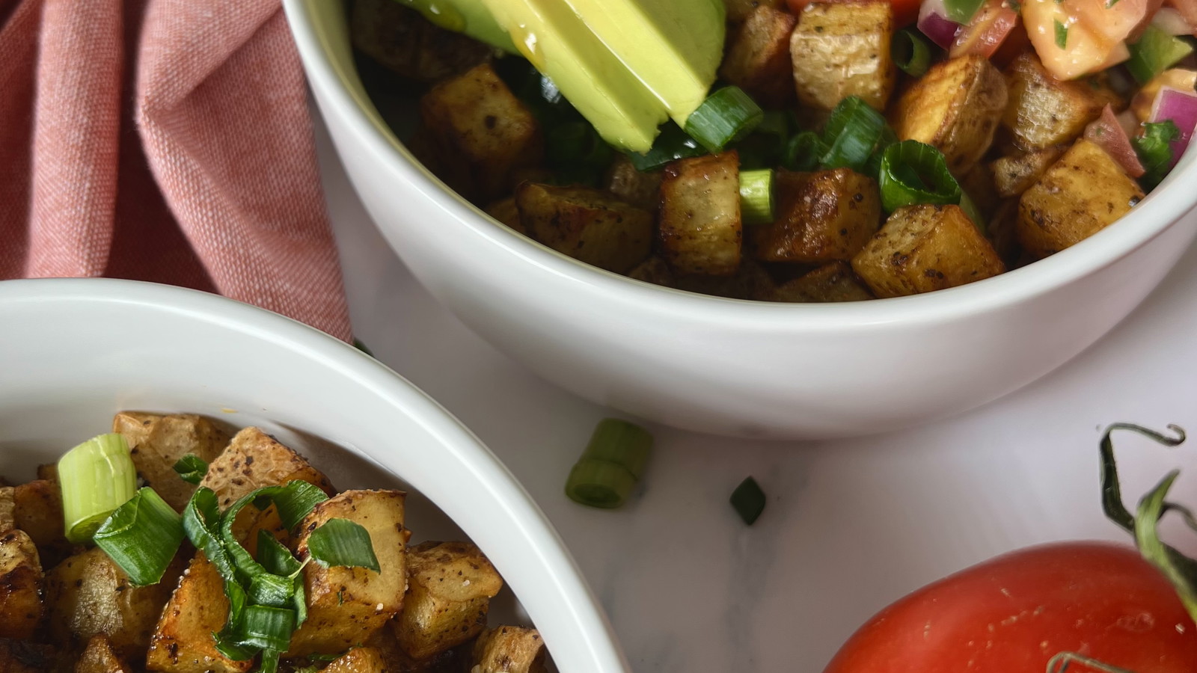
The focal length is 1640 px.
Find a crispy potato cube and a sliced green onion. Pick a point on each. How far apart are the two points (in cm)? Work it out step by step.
Crispy potato cube: pixel (353, 587), depth ≈ 21.8 cm
Sliced green onion: pixel (95, 484), depth ≈ 23.1 cm
Difference in the image plane ≈ 4.0 cm
Depth difference = 23.1 - 21.8 = 1.3 cm
Straight-line distance = √(difference in the image plane² + depth difference²) = √(4.0² + 1.3²) = 4.2 cm
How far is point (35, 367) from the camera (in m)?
0.237
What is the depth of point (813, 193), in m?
0.240
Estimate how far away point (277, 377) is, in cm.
23.2
